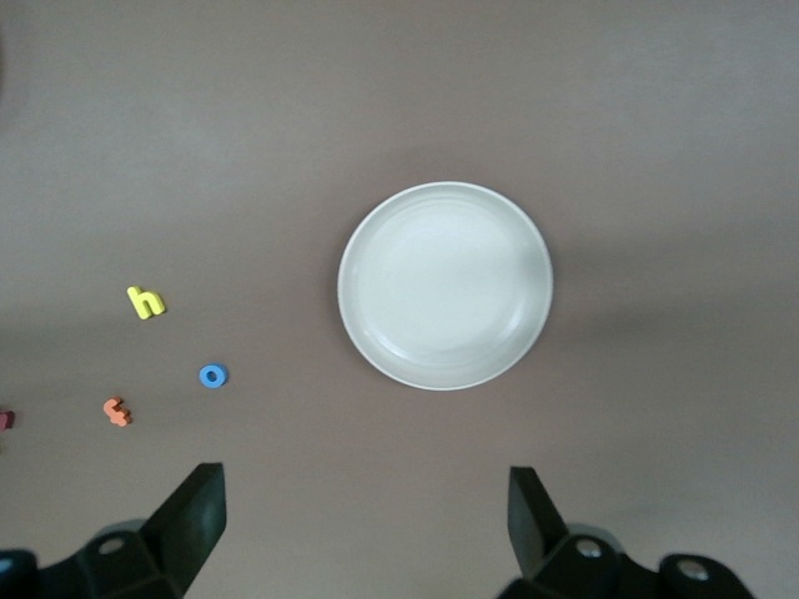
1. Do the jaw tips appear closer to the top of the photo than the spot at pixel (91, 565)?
yes
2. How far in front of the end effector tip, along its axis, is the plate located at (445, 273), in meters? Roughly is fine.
about 0.31 m
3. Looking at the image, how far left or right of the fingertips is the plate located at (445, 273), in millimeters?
right 54 mm
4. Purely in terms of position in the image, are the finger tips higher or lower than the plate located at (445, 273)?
lower
